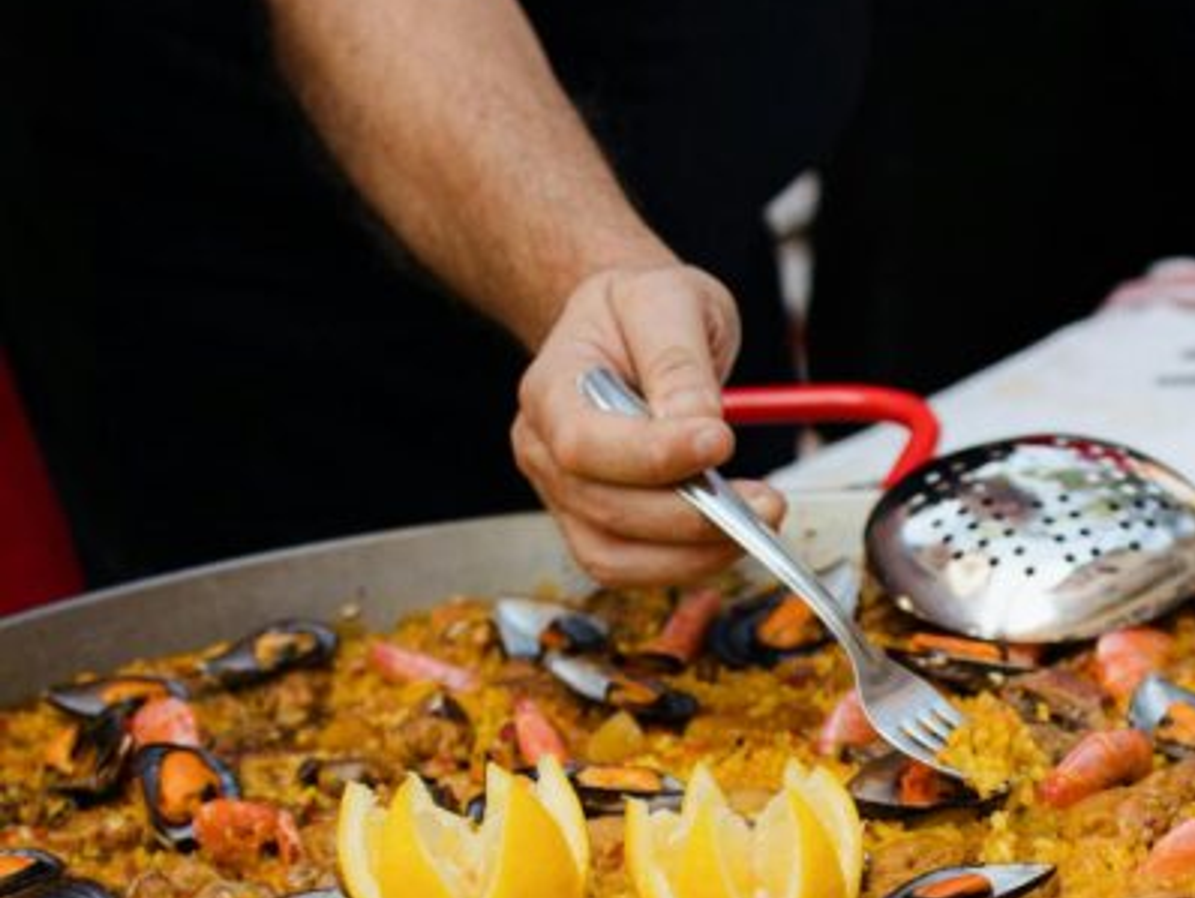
[request] Let me know the depth of the point at (920,824).
[A] 3.19 metres
[B] 1.50 metres
[reply] B
[request] distance from camera to the lemon wedge seen at (469,866)?
[A] 2.57 metres
[B] 1.41 metres
[reply] B
[request] What is the depth value of the point at (758,112)?
[A] 1.39 metres
[B] 0.90 metres
[C] 0.59 metres
[D] 2.15 metres
[reply] D
[request] The point at (959,605) or the point at (40,61): which one is nearer the camera?
[A] the point at (40,61)
[B] the point at (959,605)
[reply] B
[request] How far apart, point to point, are the point at (758,112) and the lemon wedge seen at (469,866)?
[A] 1.17 metres
[B] 0.80 metres
[C] 2.51 metres
[D] 1.72 metres
[reply] B
[request] If you stretched a string from the point at (40,61) straight to the point at (959,605), how long would it be?
[A] 0.34 metres
[B] 0.66 metres
[reply] B
